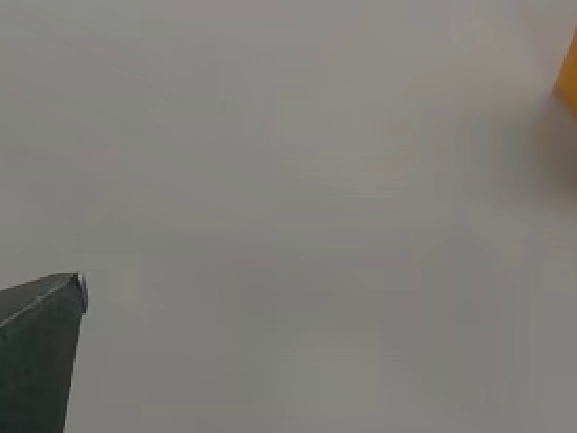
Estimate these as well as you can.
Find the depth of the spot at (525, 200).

0.180 m

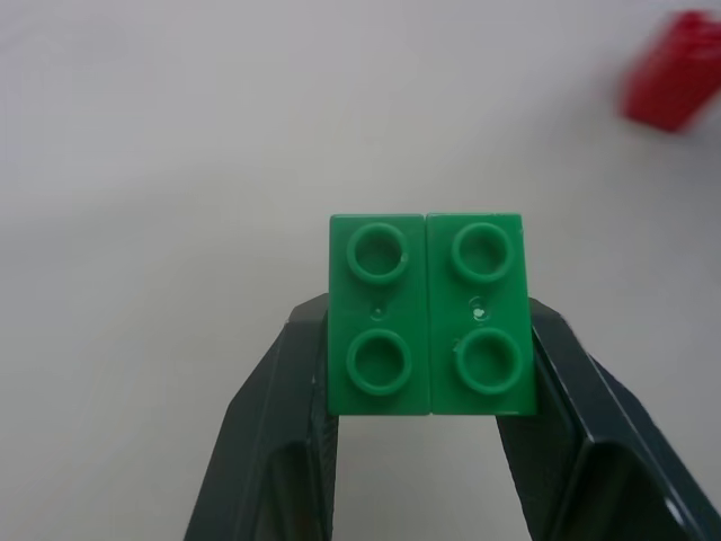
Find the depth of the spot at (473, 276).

0.072 m

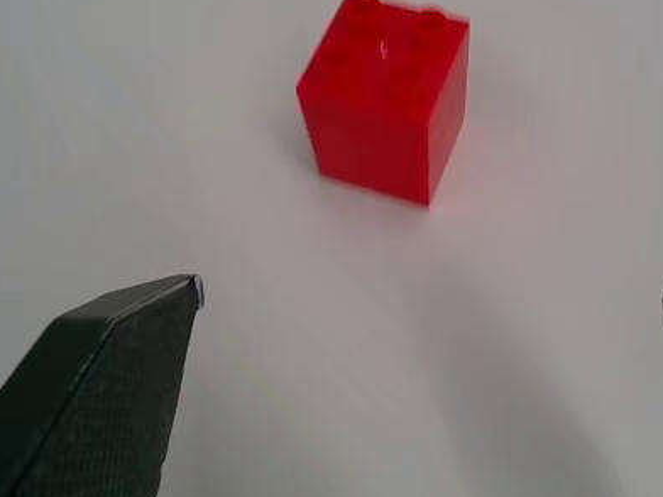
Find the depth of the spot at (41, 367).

0.070 m

